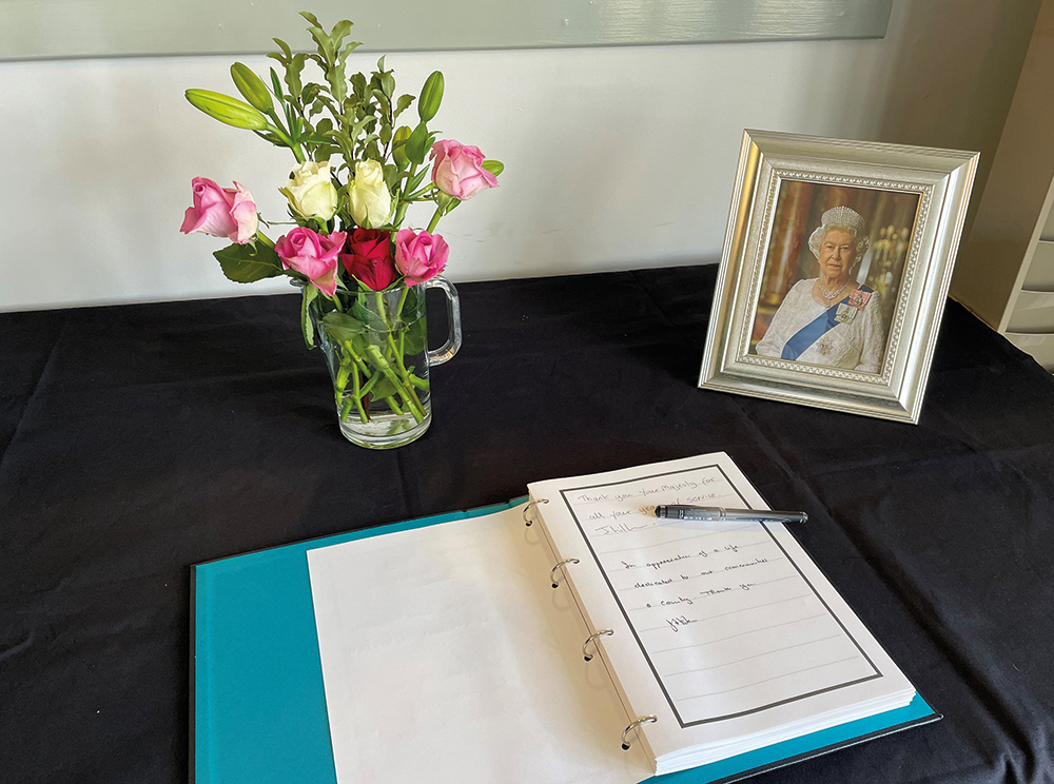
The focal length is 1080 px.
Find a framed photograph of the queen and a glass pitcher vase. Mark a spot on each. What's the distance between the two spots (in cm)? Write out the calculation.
Framed photograph of the queen: at (836, 272), depth ≈ 113.9 cm
Glass pitcher vase: at (384, 359), depth ≈ 104.4 cm
Difference across the image ≈ 47.2 cm
Depth difference = 113.9 − 104.4 = 9.5 cm
Straight-line distance = √(difference across the image² + depth difference²) = √(47.2² + 9.5²) = 48.1 cm
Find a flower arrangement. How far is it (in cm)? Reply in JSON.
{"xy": [345, 214], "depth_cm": 96.5}
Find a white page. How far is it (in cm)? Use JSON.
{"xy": [710, 608], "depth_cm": 90.9}
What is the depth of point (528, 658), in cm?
88.5
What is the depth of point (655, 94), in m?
1.357
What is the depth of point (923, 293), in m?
1.125
